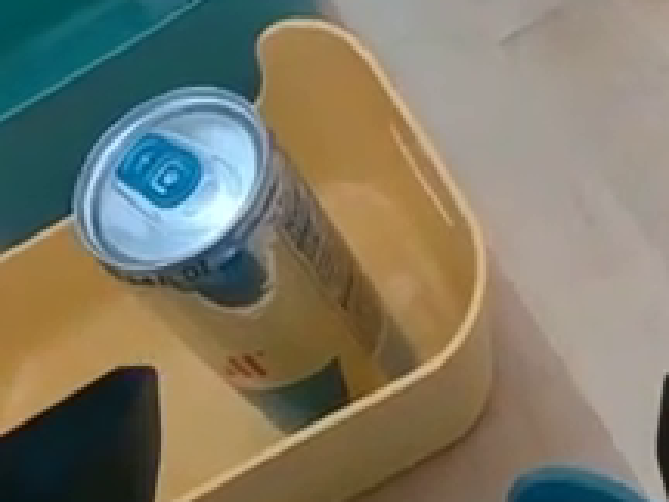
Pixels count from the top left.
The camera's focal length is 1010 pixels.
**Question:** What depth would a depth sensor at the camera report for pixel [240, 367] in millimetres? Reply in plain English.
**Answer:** 271 mm.

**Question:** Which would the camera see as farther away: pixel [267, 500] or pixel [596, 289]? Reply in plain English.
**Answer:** Pixel [596, 289] is farther.

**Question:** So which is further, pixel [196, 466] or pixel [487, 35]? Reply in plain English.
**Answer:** Pixel [487, 35] is further away.

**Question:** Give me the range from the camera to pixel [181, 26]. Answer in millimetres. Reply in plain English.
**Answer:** 357 mm.

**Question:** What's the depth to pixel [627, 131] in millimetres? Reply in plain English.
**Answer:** 362 mm from the camera.

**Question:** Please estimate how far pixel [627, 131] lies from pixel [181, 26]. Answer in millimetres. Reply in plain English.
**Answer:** 165 mm or so.

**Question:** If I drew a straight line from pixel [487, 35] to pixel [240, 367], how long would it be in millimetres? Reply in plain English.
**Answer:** Just about 200 mm.

